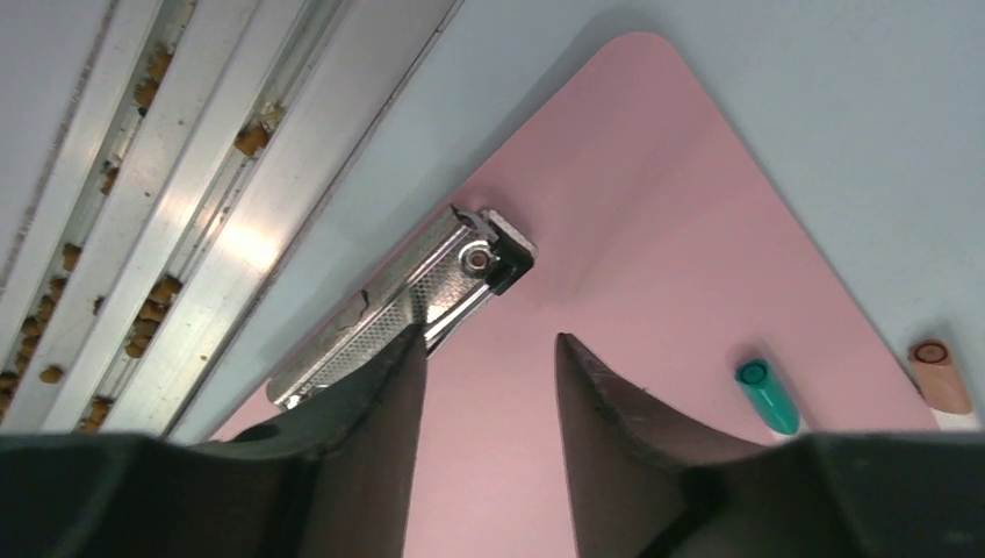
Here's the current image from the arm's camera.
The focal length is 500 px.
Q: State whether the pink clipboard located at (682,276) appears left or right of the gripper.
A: right
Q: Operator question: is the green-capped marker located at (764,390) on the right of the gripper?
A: Yes
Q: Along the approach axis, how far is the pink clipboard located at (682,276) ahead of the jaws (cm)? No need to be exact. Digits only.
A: 2
